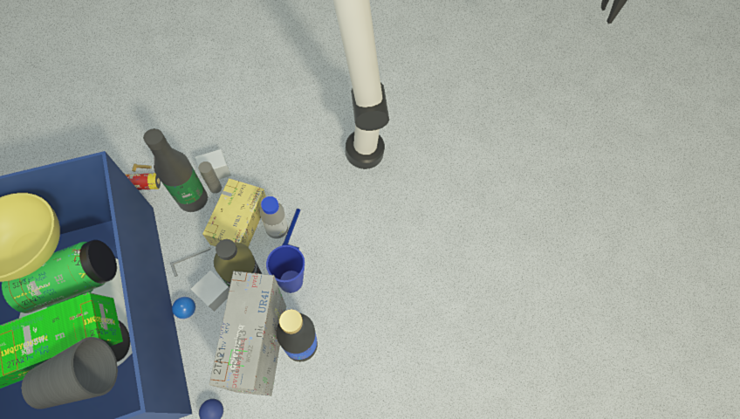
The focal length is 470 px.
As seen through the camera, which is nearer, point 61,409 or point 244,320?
point 244,320

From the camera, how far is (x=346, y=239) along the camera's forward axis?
943 mm

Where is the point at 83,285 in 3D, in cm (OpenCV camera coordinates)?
(-44.4, 11.8, 72.9)

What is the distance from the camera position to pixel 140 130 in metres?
1.01

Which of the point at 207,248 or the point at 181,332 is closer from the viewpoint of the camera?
the point at 181,332

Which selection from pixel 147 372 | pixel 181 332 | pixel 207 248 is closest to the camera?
pixel 147 372

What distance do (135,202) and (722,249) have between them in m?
1.17

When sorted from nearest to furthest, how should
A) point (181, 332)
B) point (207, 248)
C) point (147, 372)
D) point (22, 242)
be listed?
point (147, 372)
point (22, 242)
point (181, 332)
point (207, 248)

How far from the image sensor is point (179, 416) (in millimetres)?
766

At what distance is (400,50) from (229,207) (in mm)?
580

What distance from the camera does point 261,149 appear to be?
1012mm

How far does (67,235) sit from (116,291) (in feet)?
0.52

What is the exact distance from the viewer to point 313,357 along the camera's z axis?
0.85 meters

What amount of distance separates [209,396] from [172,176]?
38.4cm

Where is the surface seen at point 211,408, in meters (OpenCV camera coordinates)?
(-0.258, 0.324, 0.766)

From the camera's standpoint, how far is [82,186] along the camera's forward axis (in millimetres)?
793

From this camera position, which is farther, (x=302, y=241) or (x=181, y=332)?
(x=302, y=241)

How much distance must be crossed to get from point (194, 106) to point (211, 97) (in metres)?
0.04

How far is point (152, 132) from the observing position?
0.75 meters

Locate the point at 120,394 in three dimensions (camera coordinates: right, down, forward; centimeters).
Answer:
(-42.2, 31.3, 79.8)

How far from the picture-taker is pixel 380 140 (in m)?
1.00

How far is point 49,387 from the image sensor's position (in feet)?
1.98

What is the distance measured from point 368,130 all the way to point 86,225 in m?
0.57
